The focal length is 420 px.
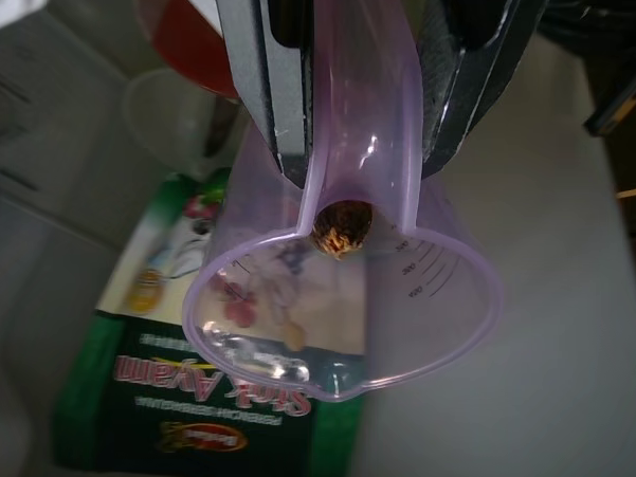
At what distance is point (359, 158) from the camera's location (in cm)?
8.9

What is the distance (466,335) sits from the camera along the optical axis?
0.141m

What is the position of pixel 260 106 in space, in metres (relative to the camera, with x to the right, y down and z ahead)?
(-0.010, -0.023, 0.074)

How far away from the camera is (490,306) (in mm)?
129

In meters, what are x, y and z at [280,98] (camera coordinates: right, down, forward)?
(-0.006, -0.024, 0.072)

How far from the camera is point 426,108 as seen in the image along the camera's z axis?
3.15 inches

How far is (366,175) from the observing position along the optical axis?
9.1cm

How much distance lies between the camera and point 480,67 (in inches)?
2.65

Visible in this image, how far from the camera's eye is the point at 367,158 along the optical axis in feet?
0.292

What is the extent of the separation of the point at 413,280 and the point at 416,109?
9.1 centimetres

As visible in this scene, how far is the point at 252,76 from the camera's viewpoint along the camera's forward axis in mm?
70

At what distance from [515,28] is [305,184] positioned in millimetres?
45

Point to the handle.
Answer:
(361, 106)
